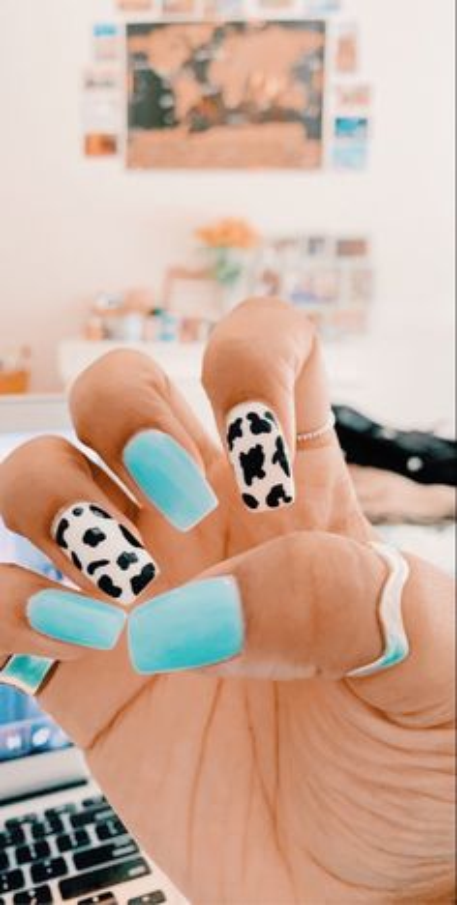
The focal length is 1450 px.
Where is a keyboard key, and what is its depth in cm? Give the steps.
Location: (105, 853)
Edges: (74, 863), (136, 844)
Size in pixels = √((136 − 74)² + (863 − 844)²) = 65 px
Real size ≈ 1.6 cm
Depth = focal length × real size / size in pixels = 1450 × 1.6 / 65 = 35.7 cm
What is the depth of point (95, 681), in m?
0.252
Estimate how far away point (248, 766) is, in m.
0.252
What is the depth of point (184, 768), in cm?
25.6
